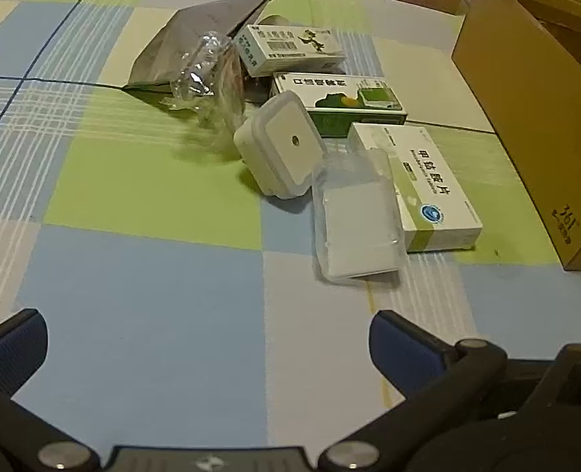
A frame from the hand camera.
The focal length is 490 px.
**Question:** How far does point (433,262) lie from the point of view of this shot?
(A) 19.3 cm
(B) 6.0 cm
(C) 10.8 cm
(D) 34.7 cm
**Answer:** D

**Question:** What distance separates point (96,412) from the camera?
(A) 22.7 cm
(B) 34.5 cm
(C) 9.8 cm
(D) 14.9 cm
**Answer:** A

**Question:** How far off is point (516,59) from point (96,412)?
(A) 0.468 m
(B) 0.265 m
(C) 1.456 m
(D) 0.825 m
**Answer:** A

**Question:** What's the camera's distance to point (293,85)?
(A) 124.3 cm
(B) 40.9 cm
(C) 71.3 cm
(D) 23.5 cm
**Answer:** B

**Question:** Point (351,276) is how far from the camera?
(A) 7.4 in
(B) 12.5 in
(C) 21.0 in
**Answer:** B

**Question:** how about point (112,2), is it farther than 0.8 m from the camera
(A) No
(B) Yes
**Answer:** A

